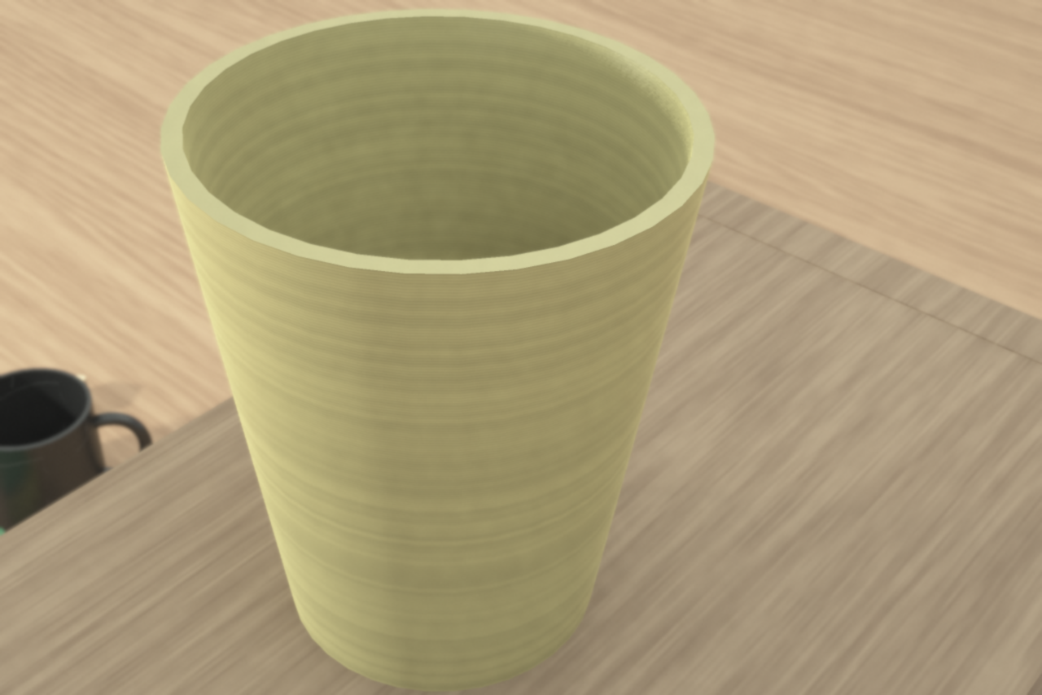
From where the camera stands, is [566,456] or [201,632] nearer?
[566,456]

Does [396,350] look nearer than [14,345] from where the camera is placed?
Yes

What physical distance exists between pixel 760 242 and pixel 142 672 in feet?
0.617

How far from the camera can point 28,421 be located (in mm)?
1012

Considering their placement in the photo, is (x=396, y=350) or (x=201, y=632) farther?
(x=201, y=632)

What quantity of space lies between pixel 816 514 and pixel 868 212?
1.144 meters

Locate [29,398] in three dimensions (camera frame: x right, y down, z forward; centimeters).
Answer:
(-35.8, 3.7, 100.1)

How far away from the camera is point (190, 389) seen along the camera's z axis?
3.651 feet

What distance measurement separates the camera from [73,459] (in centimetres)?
94.8

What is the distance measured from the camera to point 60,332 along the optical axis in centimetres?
116.8

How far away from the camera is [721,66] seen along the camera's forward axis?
63.79 inches

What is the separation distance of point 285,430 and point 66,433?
2.582 ft

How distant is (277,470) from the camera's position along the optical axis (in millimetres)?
208

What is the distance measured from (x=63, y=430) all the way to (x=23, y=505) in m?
0.087

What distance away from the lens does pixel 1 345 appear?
115.2 centimetres

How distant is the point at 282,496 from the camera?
0.212 m

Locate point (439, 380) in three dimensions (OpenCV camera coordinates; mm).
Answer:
(-11, 4, 180)

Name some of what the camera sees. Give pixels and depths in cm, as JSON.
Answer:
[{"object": "cup", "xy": [439, 374], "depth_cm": 17.9}]
